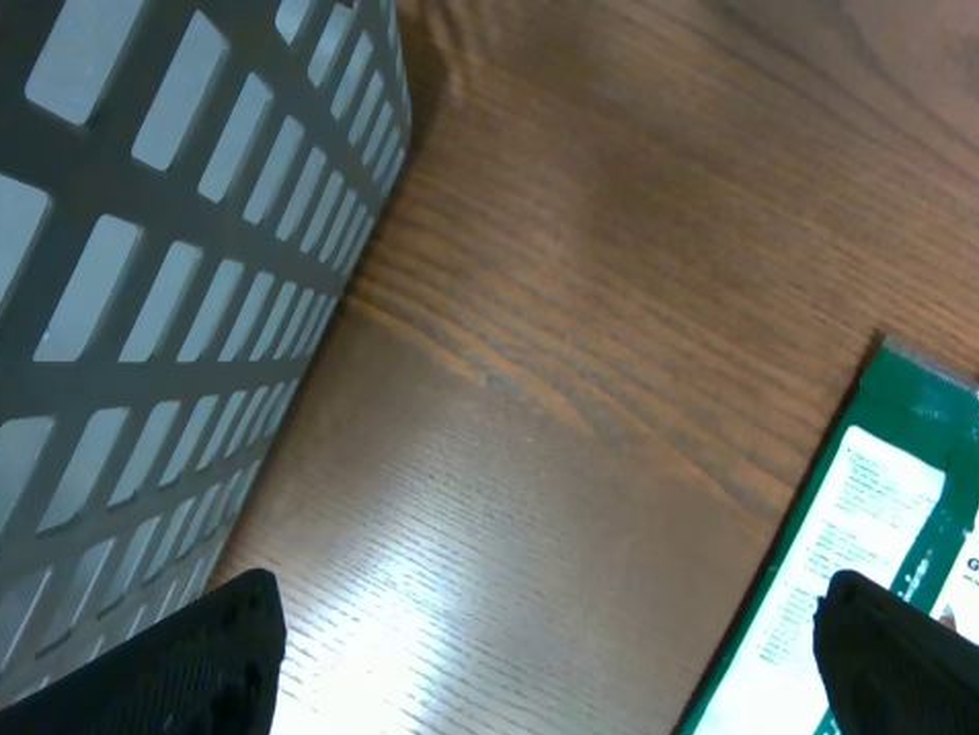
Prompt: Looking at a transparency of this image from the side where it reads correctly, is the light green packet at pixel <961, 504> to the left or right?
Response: Right

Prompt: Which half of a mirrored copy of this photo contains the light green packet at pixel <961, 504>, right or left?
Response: Left

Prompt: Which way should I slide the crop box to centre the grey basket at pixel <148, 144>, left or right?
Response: Left

